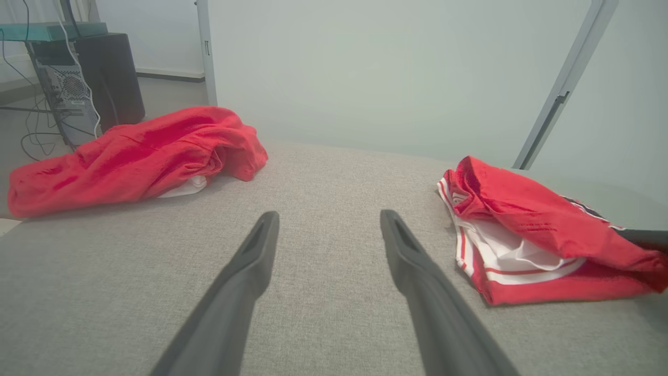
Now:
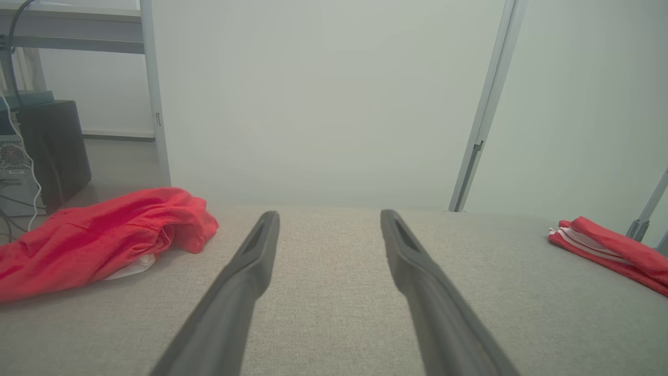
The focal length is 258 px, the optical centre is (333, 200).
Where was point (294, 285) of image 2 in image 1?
[347, 223]
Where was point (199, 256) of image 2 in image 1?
[249, 184]
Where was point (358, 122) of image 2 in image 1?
[421, 58]
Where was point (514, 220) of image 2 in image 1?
[596, 186]
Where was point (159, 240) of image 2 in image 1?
[211, 162]
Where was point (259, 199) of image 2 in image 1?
[305, 141]
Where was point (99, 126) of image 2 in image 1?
[152, 65]
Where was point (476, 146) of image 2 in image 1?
[559, 98]
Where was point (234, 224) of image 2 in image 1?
[283, 157]
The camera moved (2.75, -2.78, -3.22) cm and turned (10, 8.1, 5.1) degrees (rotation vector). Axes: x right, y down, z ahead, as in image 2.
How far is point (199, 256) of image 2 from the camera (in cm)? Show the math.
In image 1: (249, 184)
Lens distortion: small
With the camera's turn undone = (249, 184) rotated by (-10, -8.1, -5.1) degrees = (206, 239)
Shift in y = 239 - 256 = -17 px
Pixels from centre = 239 - 200 = 39 px
Depth = (focal length × move down - pixels from centre × move ahead) / shift = (258 × (-2.78) - 39 × (-3.22)) / (-17) = (-717.24 - (-125.58)) / (-17) = -591.66 / (-17) = 34.8 cm
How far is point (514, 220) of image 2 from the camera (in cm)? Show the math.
In image 1: (596, 186)
Lens distortion: too large to triangulate
Estimated depth ≈ 58.8 cm
